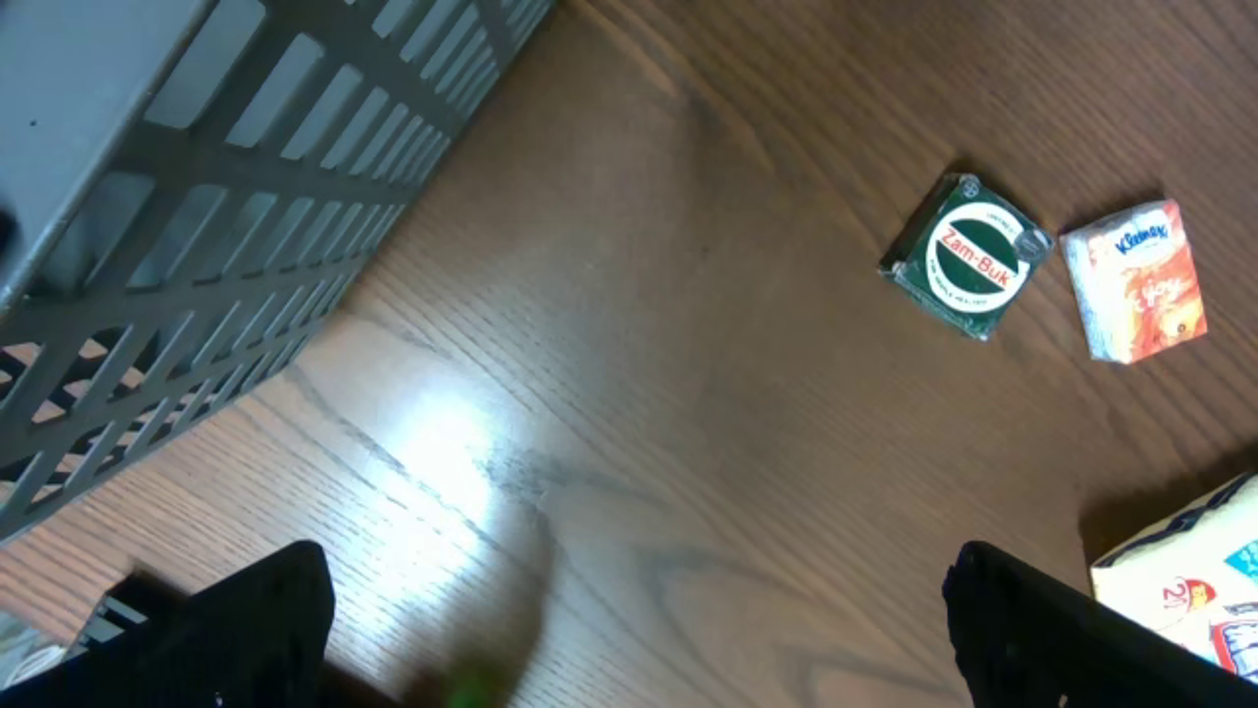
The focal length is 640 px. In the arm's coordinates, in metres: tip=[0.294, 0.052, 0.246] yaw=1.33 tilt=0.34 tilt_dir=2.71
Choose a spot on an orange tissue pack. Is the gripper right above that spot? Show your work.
Orange tissue pack: pixel (1129, 254)
Where the gripper would land: (599, 359)
Error right in the picture ≈ 0.268 m
Error up in the picture ≈ 0.060 m
Picture right, in the arm's axes = (cos(yaw), sin(yaw)) = (cos(1.33), sin(1.33)) = (0.238, 0.971)
Picture up, in the arm's axes = (-sin(yaw), cos(yaw)) = (-0.971, 0.238)
Move = error right · picture right + error up · picture up = 0.268 · (0.238, 0.971) + 0.060 · (-0.971, 0.238) = (0.006, 0.275) m
Goal = tip + move = (0.294, 0.052) + (0.006, 0.275) = (0.300, 0.327) m
Distance to move = √(0.006² + 0.275²) = 0.275 m
Lined up (within 0.02 m)? 0.275 ≥ 0.02, so no
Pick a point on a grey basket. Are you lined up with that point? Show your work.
Grey basket: pixel (221, 176)
Where the gripper would land: (599, 359)
Error right in the picture ≈ -0.085 m
Error up in the picture ≈ 0.066 m
Picture right, in the arm's axes = (cos(yaw), sin(yaw)) = (cos(1.33), sin(1.33)) = (0.238, 0.971)
Picture up, in the arm's axes = (-sin(yaw), cos(yaw)) = (-0.971, 0.238)
Move = error right · picture right + error up · picture up = -0.085 · (0.238, 0.971) + 0.066 · (-0.971, 0.238) = (-0.084, -0.067) m
Goal = tip + move = (0.294, 0.052) + (-0.084, -0.067) = (0.210, -0.015) m
Distance to move = √((-0.084)² + (-0.067)²) = 0.107 m
Lined up (within 0.02 m)? 0.107 ≥ 0.02, so no
